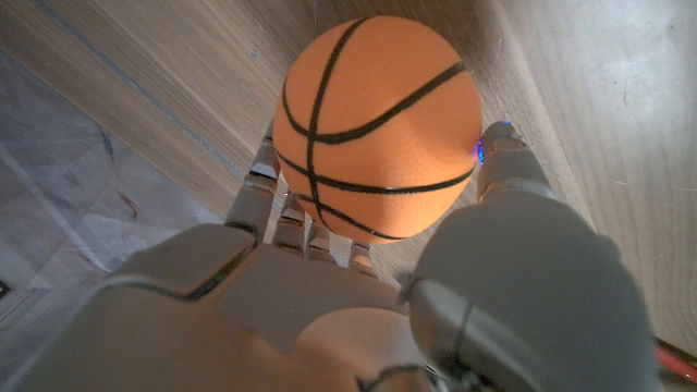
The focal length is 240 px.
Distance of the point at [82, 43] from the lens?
About 30.7 centimeters.

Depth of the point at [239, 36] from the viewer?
Approximately 20.5 centimeters.

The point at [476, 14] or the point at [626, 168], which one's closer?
The point at [476, 14].

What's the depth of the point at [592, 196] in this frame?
That's 17.9 centimeters.

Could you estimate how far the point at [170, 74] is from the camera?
27.8 centimeters or so.

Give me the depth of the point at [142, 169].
51.5 centimeters from the camera.

